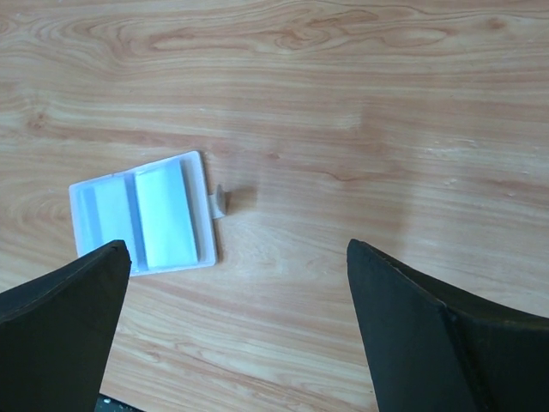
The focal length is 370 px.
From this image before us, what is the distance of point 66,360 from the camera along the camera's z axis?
0.090m

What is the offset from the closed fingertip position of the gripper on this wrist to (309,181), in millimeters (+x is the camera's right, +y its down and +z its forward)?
(49, -37, 160)

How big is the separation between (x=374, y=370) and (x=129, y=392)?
322 mm

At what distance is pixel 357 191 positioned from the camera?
0.298 m

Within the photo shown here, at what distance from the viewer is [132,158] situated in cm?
35.4

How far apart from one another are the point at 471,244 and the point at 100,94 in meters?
0.361

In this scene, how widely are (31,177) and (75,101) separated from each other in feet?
0.337

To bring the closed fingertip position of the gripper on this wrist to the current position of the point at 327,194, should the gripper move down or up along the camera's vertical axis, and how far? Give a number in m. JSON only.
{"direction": "up", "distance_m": 0.027}

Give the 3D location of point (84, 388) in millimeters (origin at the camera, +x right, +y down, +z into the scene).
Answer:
(-55, 53, 101)

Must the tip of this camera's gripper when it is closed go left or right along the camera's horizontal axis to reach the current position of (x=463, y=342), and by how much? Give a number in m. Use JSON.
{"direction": "right", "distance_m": 0.058}

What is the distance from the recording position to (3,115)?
1.314ft

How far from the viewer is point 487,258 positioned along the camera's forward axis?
275 mm

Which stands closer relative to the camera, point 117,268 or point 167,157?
point 117,268

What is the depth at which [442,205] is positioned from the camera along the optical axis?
282 mm

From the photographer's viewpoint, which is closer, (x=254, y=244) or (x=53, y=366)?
(x=53, y=366)

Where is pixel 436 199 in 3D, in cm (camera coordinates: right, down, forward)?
(11.8, -0.5, 28.3)

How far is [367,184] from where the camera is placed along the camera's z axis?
0.970ft

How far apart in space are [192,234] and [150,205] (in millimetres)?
53

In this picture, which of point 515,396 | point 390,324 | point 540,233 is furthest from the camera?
point 540,233

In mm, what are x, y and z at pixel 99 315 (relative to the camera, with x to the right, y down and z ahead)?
(-56, 35, 112)

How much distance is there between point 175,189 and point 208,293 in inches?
3.93

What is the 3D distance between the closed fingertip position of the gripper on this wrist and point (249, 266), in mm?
177

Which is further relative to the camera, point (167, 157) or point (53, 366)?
point (167, 157)

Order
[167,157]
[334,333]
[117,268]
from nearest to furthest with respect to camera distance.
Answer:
[117,268]
[334,333]
[167,157]

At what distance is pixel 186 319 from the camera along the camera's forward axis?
33.8cm

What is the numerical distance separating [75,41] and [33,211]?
19.3 cm

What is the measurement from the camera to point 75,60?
14.66 inches
